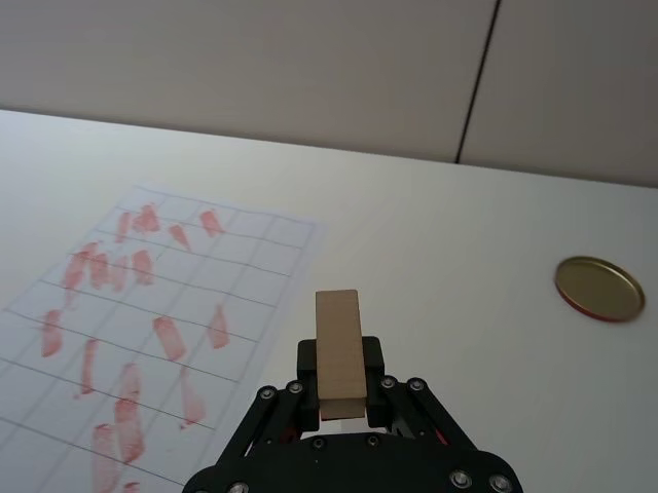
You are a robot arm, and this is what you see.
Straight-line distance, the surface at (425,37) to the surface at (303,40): 11.5 cm.
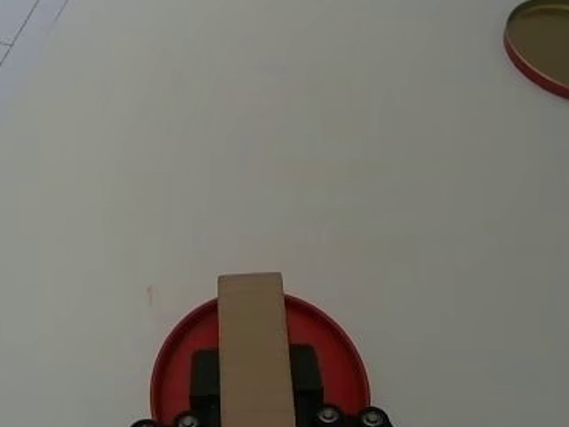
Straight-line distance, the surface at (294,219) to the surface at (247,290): 6.2 cm.
